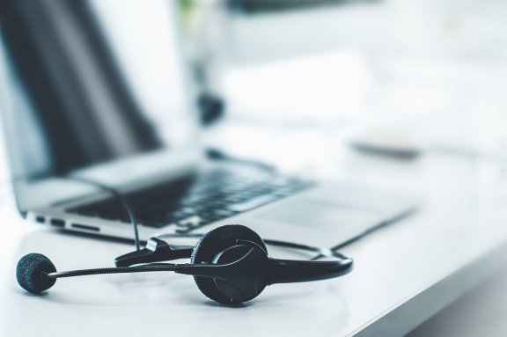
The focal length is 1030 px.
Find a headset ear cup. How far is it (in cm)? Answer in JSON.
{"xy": [216, 248], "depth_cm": 72.8}
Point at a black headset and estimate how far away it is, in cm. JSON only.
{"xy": [209, 266], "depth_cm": 71.1}
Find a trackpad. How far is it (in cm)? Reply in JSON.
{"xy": [322, 221], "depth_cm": 90.4}
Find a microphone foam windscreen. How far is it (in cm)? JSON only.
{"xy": [35, 273], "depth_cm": 74.1}
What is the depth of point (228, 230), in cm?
73.2
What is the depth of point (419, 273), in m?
0.797
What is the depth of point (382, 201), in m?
0.984
